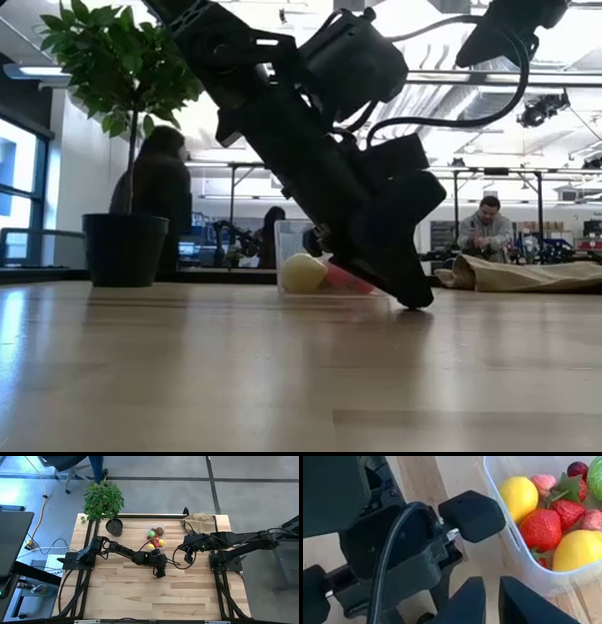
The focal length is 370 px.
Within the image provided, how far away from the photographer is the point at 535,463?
1.385ft

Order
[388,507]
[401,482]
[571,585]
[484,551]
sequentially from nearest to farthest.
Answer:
[388,507] < [571,585] < [484,551] < [401,482]

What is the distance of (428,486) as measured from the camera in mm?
417

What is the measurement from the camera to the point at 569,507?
0.356 metres

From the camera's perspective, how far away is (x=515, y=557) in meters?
0.369

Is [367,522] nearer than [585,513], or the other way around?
[367,522]

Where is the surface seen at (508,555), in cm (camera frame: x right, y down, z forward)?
(5.7, 1.6, 37.1)

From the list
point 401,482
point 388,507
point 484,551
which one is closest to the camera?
point 388,507

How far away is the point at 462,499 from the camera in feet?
0.844

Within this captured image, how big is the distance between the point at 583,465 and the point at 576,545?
107mm

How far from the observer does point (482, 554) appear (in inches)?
14.70

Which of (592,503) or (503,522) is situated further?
(592,503)

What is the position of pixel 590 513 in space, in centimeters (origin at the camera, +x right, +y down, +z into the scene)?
(13.5, -2.7, 35.5)

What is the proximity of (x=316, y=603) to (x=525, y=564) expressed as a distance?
0.178 meters

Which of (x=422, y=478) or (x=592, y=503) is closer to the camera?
(x=592, y=503)

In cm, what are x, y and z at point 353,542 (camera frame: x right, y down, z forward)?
(-6.4, 0.1, 23.8)

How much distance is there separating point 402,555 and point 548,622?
17.5 cm

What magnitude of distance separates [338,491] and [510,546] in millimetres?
231

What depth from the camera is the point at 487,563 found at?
1.208 feet

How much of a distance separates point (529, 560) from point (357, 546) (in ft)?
0.483

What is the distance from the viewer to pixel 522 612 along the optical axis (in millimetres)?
81

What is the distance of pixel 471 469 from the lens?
1.395ft

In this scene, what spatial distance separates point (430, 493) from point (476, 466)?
6.4 cm
